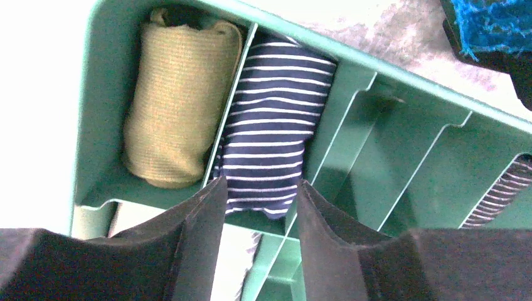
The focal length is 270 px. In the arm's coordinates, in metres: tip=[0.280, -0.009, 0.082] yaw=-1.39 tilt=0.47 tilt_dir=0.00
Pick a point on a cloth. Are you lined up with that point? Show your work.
Cloth: at (189, 56)
Going straight down, the gripper lands at: (259, 169)
Offset right in the picture ≈ -0.033 m
Offset up in the picture ≈ 0.066 m
Picture right, in the arm's axes = (cos(yaw), sin(yaw)) = (cos(-1.39), sin(-1.39)) = (0.180, -0.984)
Picture up, in the arm's axes = (-sin(yaw), cos(yaw)) = (0.984, 0.180)
Move = offset right × picture right + offset up × picture up = -0.033 × (0.180, -0.984) + 0.066 × (0.984, 0.180) = (0.059, 0.044) m
New position = tip + move = (0.280, -0.009) + (0.059, 0.044) = (0.339, 0.035) m
Distance to move = √(0.059² + 0.044²) = 0.074 m
Lined up (within 0.02 m)? 0.074 ≥ 0.02, so no
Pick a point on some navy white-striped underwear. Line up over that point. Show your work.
Navy white-striped underwear: at (285, 81)
Going straight down, the gripper lands at: (259, 169)
Offset right in the picture ≈ 0.016 m
Offset up in the picture ≈ 0.051 m
Picture right, in the arm's axes = (cos(yaw), sin(yaw)) = (cos(-1.39), sin(-1.39)) = (0.180, -0.984)
Picture up, in the arm's axes = (-sin(yaw), cos(yaw)) = (0.984, 0.180)
Move = offset right × picture right + offset up × picture up = 0.016 × (0.180, -0.984) + 0.051 × (0.984, 0.180) = (0.053, -0.007) m
New position = tip + move = (0.280, -0.009) + (0.053, -0.007) = (0.333, -0.016) m
Distance to move = √(0.053² + (-0.007)²) = 0.053 m
Lined up before moving (within 0.02 m)? 0.053 ≥ 0.02, so no
